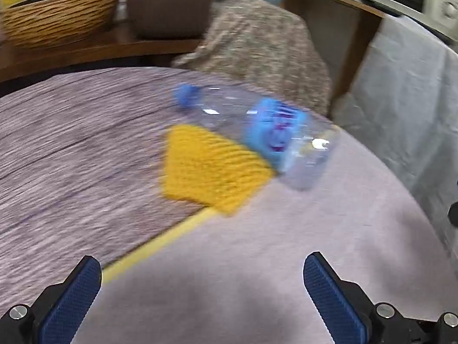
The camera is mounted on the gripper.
> How much jaw opening does the yellow sponge cloth @ (210, 168) require, in cm?
around 10 cm
> What's the depth of the round table @ (28, 173) in this frame, in cm?
around 25 cm
